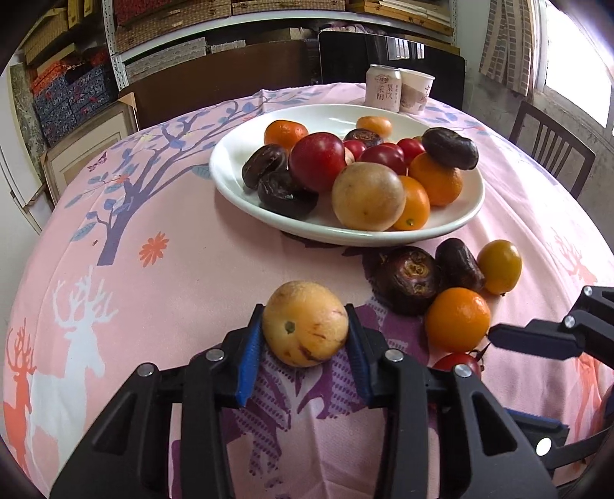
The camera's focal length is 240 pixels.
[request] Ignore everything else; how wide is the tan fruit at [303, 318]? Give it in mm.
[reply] 38 mm
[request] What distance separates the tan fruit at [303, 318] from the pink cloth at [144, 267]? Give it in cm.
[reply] 14.1 cm
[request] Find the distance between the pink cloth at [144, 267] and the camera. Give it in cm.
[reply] 15.6 cm
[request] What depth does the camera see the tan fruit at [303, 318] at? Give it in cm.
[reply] 9.3 cm
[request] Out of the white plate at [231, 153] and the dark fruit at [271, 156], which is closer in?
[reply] The dark fruit
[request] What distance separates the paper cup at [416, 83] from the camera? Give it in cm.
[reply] 30.1 cm
